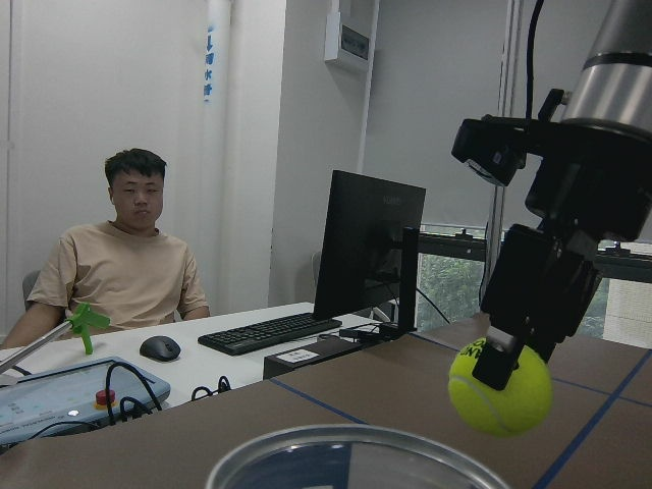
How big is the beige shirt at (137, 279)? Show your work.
Real span ≈ 52.7 cm
Edge pixels: (50, 256), (204, 298)
Apparent span = √((204 − 50)² + (298 − 256)²) = 160 px
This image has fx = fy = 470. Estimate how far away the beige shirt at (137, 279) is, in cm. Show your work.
Distance = focal length × real span / apparent span = 470 × 52.7 / 160 = 154.8 cm
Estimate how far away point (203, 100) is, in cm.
256.2
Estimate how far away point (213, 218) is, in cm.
254.0
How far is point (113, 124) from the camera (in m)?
2.362
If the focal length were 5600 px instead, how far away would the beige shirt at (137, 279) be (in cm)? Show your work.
Distance = focal length × real span / apparent span = 5600 × 52.7 / 160 = 1844.5 cm
